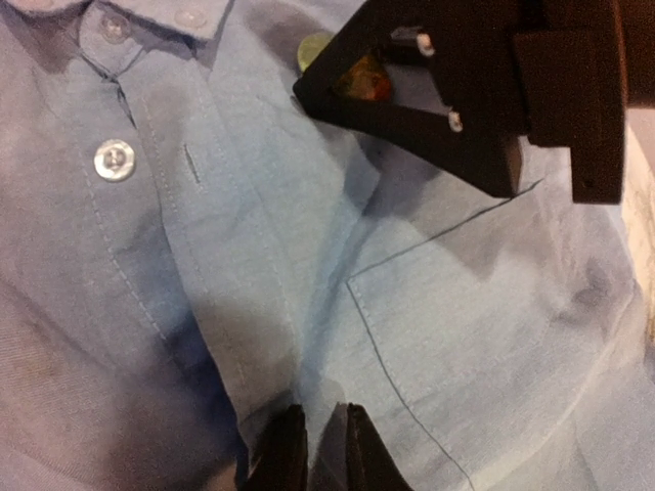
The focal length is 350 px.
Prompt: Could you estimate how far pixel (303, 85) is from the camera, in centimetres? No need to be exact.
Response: Its depth is about 11 cm.

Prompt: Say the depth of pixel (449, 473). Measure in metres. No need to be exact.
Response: Pixel (449, 473) sits about 0.10 m away.

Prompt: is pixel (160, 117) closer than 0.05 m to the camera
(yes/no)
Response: no

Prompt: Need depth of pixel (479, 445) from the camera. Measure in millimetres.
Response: I'd estimate 106 mm.

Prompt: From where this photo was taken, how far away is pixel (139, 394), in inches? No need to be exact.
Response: It's about 3 in away.

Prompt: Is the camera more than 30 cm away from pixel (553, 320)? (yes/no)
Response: no

